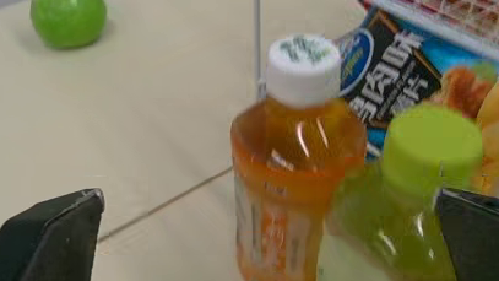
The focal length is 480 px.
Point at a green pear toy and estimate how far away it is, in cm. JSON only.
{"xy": [68, 6], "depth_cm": 46.2}
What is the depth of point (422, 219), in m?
0.172
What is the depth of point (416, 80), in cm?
28.8
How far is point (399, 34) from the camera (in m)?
0.299
